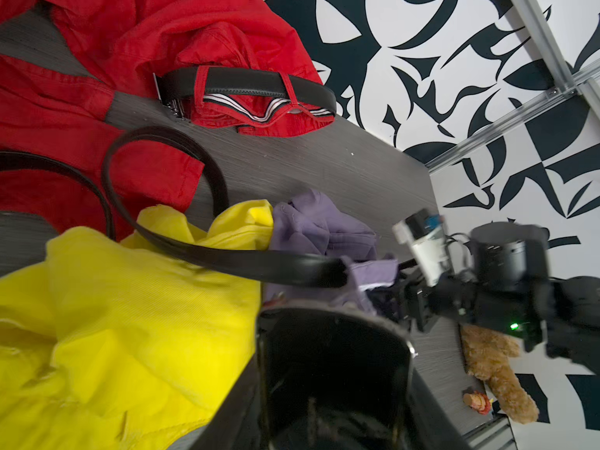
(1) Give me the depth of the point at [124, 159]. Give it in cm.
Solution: Roughly 32.6 centimetres from the viewpoint.
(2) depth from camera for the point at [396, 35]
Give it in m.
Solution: 0.536 metres from the camera.
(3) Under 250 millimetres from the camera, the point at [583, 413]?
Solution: no
